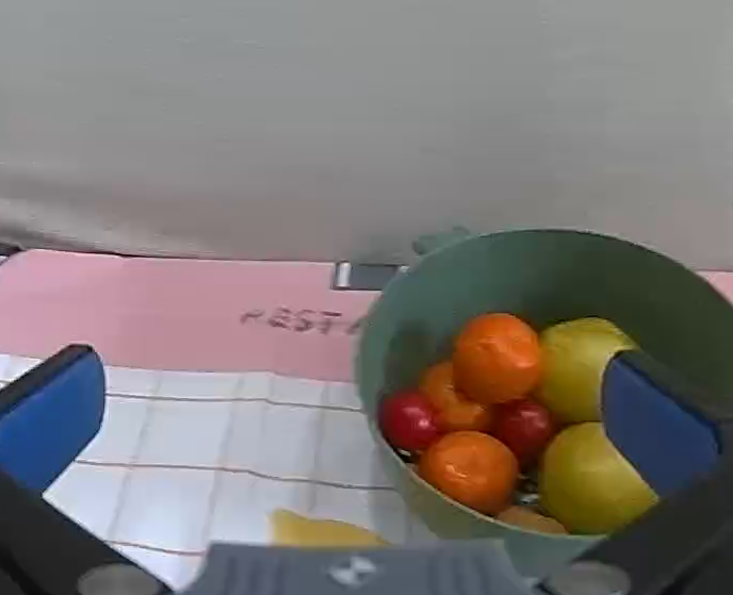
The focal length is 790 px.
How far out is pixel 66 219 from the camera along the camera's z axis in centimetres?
54.7

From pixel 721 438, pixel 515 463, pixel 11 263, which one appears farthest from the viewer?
pixel 11 263

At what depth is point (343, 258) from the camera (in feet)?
1.773

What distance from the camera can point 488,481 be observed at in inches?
14.08

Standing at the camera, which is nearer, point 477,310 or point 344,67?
point 477,310

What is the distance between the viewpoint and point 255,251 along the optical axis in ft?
1.783

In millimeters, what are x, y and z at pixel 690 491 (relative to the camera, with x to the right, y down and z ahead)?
(33, 21, 76)

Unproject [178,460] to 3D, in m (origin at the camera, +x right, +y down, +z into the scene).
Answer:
(-0.096, 0.086, 0.402)

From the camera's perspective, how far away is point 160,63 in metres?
0.497

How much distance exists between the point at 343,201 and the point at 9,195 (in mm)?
248

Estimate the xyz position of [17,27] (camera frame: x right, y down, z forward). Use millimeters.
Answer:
(-245, -181, 496)

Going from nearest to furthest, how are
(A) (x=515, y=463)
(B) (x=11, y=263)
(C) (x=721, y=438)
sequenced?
(C) (x=721, y=438) < (A) (x=515, y=463) < (B) (x=11, y=263)

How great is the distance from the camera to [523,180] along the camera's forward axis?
0.509m

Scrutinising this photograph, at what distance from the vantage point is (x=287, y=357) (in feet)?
1.517

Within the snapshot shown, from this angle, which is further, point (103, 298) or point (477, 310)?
point (103, 298)

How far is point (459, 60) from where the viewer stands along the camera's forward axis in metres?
0.483

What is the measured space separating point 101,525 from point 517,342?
221 mm

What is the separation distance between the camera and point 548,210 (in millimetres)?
516

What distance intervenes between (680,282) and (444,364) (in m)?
0.130

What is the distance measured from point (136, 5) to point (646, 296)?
36.5 centimetres

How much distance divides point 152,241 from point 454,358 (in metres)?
0.260

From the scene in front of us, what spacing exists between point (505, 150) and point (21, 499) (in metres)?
0.461

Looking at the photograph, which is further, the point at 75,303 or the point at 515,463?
the point at 75,303
